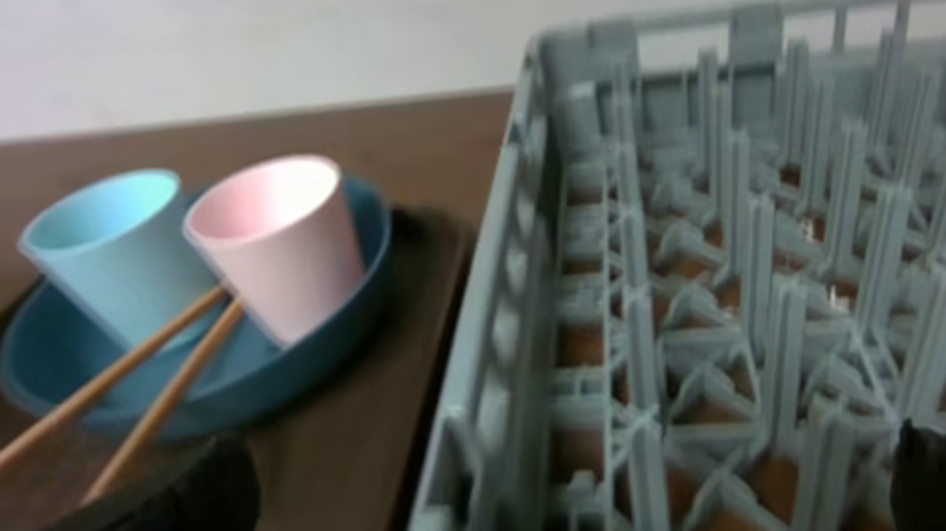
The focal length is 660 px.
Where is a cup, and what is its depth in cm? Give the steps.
Pixel: (295, 239)
Edge pixels: (228, 286), (342, 195)
Apparent size = √((342 - 228)² + (286 - 195)²) = 146 px
Physical size ≈ 6.9 cm
Depth = focal length × physical size / apparent size = 660 × 6.9 / 146 = 31.2 cm
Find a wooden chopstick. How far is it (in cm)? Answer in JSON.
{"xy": [75, 404], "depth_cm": 27.4}
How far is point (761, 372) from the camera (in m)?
0.292
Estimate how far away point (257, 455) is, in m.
0.309
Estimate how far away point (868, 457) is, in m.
0.247
